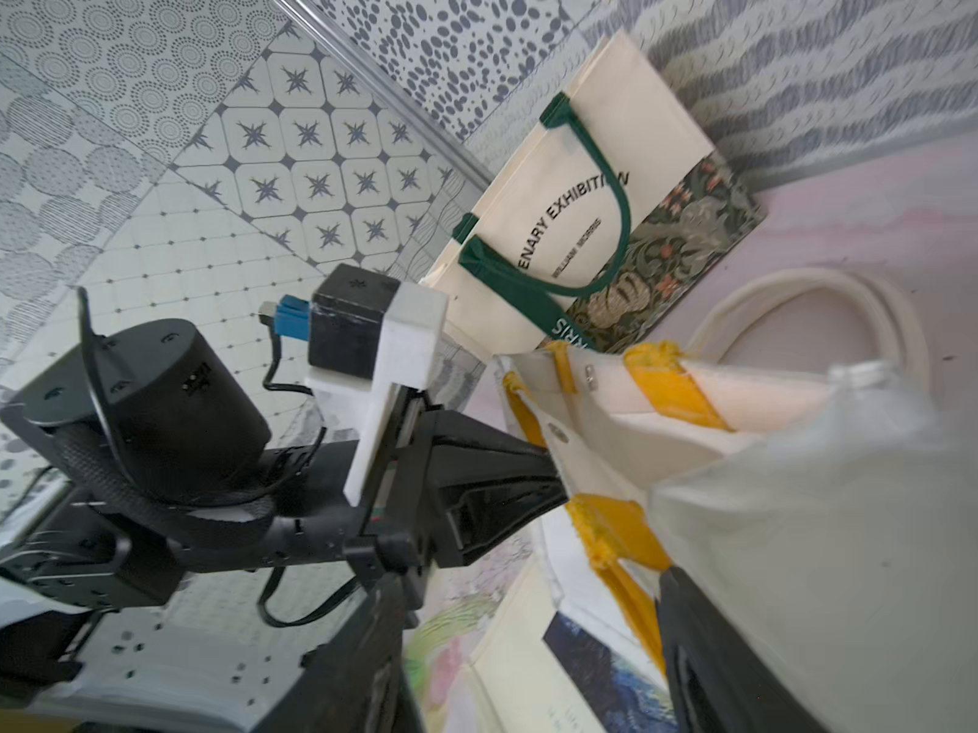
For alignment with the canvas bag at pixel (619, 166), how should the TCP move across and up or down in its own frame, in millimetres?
98 millimetres to the right and 63 millimetres up

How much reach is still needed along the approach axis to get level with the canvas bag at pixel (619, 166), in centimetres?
42.5 centimetres

